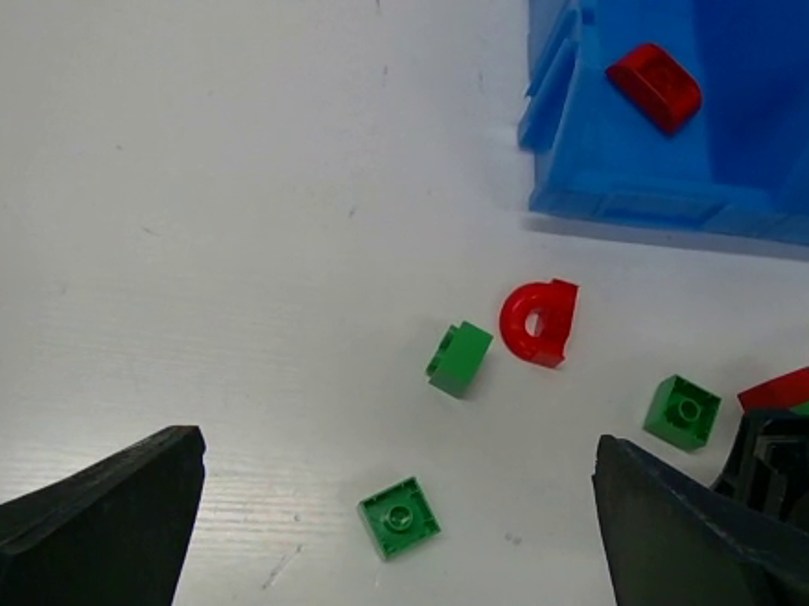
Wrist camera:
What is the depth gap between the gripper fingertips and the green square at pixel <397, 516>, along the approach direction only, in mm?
99 millimetres

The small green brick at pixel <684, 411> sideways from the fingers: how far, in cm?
15.8 centimetres right

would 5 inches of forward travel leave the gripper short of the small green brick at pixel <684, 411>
yes

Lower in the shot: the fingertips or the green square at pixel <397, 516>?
the green square at pixel <397, 516>

